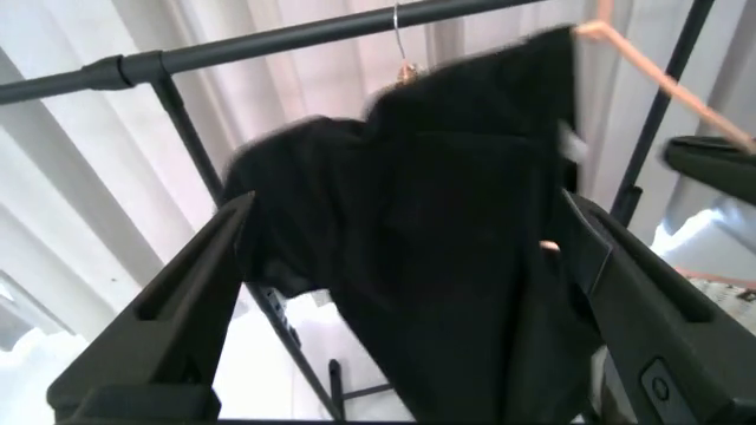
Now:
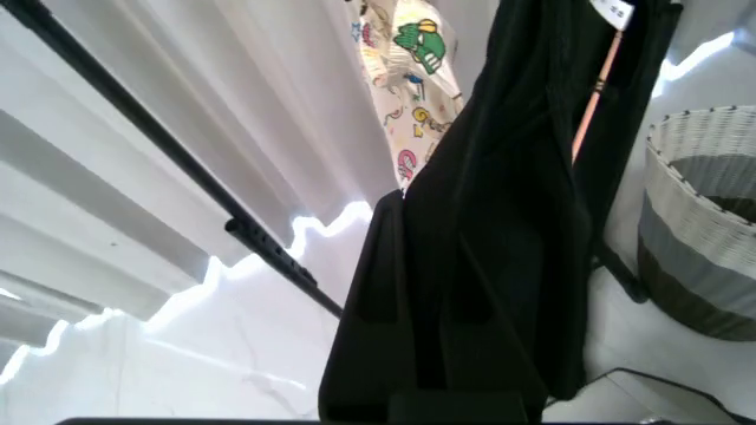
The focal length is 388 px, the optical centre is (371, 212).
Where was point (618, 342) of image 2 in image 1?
out of view
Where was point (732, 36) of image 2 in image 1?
[711, 213]
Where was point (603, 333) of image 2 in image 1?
out of view
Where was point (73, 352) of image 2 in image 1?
[39, 363]
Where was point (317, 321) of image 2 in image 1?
[286, 388]
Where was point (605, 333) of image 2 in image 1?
out of view
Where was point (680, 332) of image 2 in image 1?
out of view
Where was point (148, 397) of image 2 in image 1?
out of view
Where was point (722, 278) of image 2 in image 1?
out of view
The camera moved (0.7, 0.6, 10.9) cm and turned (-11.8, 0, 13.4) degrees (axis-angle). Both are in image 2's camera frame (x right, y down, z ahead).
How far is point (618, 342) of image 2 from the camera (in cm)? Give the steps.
Same point in image 1: out of view, so can't triangulate
Depth by eye ≈ 98.6 cm
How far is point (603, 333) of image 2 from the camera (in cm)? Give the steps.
Same point in image 1: out of view, so can't triangulate
Depth by eye ≈ 100.6 cm
